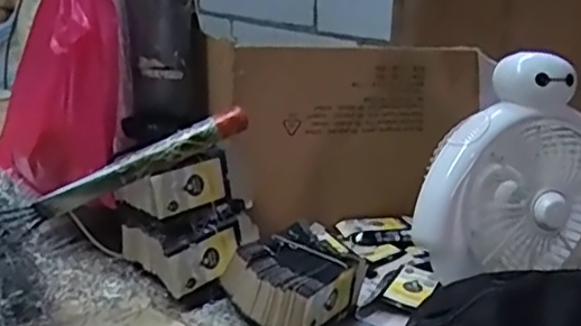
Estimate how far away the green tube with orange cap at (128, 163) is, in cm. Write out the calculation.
Edges: (36, 210), (247, 115)
Physical span ≈ 22.4 cm
Span in the image = sqrt((247 - 36)^2 + (210 - 115)^2) = 231 px
Focal length ≈ 670 px
Distance = focal length * physical span / span in the image = 670 * 22.4 / 231 = 65.0 cm
